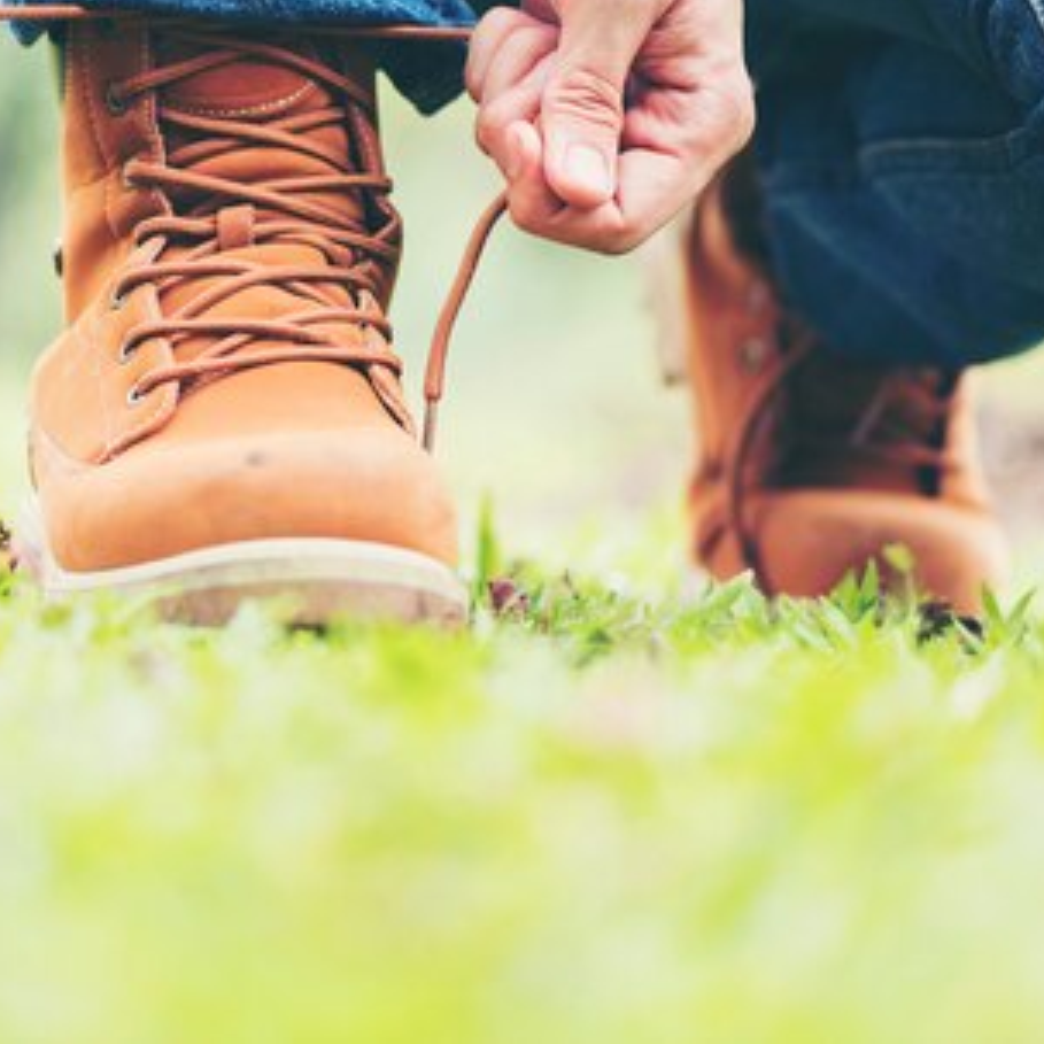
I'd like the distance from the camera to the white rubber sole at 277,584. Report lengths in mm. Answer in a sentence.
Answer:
It's 809 millimetres away.
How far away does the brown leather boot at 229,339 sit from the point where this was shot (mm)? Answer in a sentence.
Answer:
It's about 851 millimetres away.
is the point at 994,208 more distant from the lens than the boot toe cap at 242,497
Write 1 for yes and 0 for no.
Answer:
1
